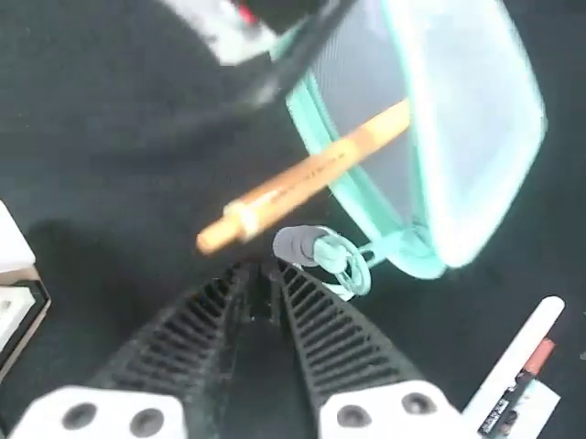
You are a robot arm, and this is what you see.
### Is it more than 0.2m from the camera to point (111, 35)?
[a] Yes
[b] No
[a]

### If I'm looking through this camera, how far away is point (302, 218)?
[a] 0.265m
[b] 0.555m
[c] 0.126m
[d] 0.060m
[a]

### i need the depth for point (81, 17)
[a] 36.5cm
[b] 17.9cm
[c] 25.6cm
[c]

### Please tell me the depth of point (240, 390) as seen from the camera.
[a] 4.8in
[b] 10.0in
[b]

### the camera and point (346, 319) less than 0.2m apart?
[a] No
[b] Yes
[b]

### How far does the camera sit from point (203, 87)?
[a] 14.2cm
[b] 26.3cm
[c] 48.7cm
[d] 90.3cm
[b]

